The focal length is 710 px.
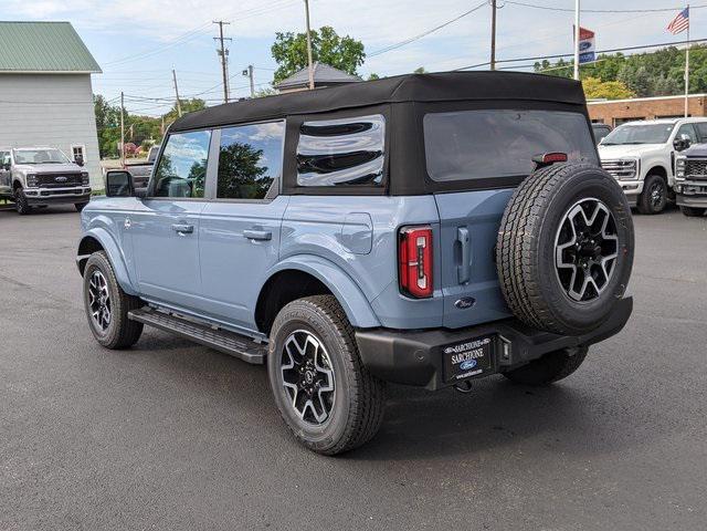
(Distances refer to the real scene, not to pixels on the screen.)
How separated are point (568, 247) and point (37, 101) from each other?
36.2 m

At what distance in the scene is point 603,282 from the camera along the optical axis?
376 cm

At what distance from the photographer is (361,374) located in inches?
144

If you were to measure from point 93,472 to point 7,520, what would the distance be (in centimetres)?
53

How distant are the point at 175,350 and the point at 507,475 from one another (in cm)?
353

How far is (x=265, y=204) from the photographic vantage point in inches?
170

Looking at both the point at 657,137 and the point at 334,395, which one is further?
the point at 657,137

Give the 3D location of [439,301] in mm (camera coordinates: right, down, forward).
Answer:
(423, 178, 3490)

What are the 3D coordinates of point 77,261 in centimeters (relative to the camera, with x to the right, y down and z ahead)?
(-263, -4, 674)

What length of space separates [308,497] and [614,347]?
3.29 m

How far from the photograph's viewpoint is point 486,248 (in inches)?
143

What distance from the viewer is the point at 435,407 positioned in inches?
183

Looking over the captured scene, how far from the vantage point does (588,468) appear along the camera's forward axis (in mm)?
3691

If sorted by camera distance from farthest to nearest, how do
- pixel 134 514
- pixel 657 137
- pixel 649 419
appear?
pixel 657 137 > pixel 649 419 > pixel 134 514

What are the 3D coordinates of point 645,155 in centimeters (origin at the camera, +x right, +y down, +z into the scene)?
(629, -236, 1519)

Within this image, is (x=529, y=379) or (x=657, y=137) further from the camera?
(x=657, y=137)

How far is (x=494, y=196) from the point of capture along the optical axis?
3.70m

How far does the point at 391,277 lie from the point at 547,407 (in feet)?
5.81

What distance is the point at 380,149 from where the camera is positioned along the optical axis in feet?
12.0

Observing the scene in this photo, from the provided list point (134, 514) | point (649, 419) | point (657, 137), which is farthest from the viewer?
point (657, 137)

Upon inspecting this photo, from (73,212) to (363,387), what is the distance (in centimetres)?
2186

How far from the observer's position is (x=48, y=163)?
2245cm

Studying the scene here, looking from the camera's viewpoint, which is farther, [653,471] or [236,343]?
[236,343]
